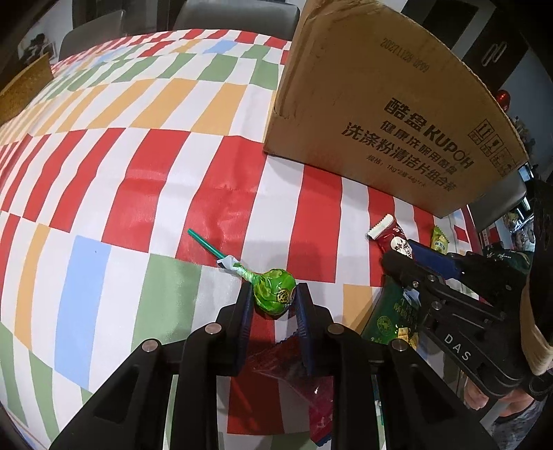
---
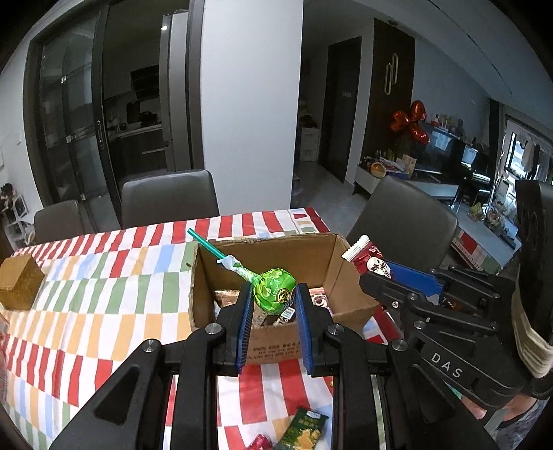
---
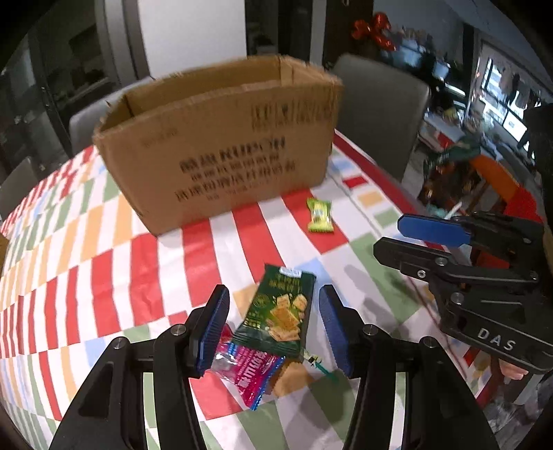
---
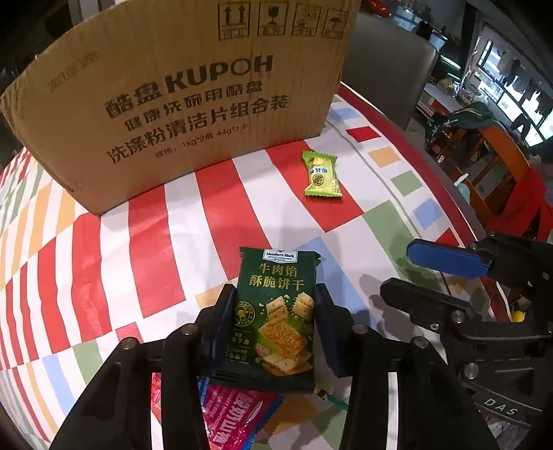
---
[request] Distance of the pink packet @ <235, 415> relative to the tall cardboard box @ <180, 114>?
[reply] 17 centimeters
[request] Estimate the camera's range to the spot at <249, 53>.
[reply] 9 centimeters
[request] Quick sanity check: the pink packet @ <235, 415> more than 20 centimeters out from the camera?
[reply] no
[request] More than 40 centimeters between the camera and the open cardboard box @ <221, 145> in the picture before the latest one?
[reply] no
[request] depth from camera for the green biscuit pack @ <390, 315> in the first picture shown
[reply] 12 centimeters
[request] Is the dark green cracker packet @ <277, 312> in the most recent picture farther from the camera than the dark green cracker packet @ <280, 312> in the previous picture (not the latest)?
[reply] no
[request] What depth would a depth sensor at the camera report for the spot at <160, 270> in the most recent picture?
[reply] 13 centimeters
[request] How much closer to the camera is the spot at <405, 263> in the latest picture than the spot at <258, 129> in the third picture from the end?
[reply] 106 centimeters
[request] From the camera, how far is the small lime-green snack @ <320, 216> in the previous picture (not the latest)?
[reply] 24 centimeters
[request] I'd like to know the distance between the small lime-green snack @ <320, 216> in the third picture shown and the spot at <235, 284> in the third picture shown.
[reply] 12 centimeters
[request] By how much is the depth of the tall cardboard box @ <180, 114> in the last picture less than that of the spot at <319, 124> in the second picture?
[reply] 303 centimeters
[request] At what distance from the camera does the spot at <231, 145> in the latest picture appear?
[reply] 16 centimeters
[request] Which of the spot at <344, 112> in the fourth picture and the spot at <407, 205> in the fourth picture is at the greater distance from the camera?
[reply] the spot at <344, 112> in the fourth picture
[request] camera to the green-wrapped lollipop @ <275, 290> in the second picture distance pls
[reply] 11 centimeters
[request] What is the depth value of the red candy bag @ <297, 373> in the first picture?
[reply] 10 centimeters
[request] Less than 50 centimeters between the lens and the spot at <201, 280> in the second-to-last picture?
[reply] yes
